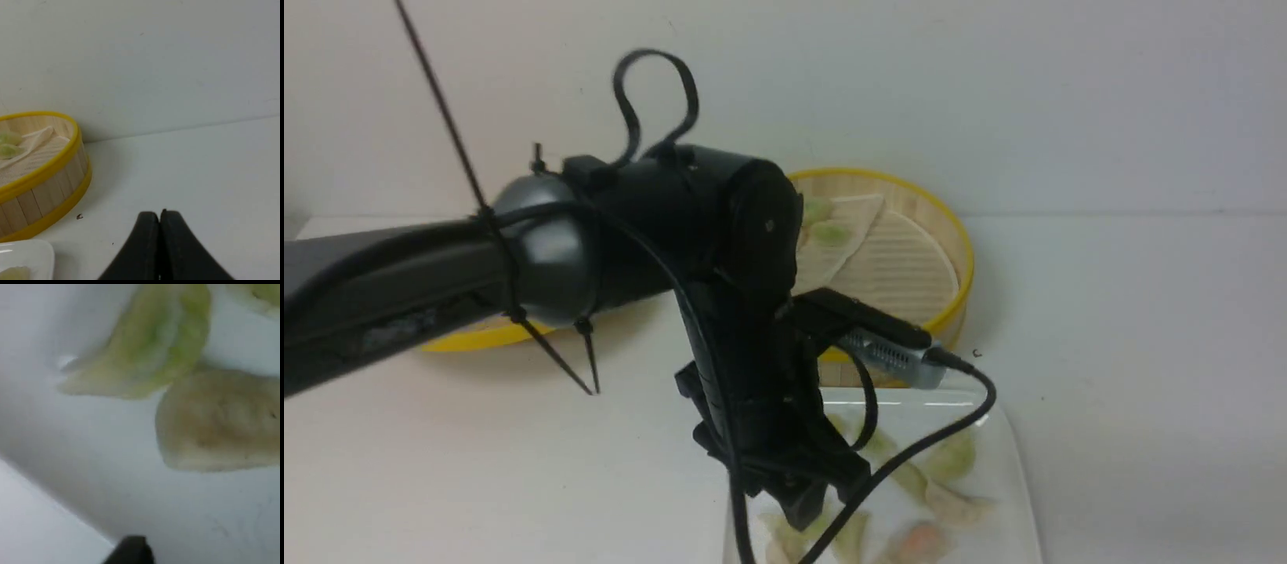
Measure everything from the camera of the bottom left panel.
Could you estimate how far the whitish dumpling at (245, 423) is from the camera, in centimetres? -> 18.3 centimetres or so.
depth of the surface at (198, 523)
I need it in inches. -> The camera is 8.4 inches from the surface at (198, 523).
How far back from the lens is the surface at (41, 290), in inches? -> I'd estimate 7.0 inches.
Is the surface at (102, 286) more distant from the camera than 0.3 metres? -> nope
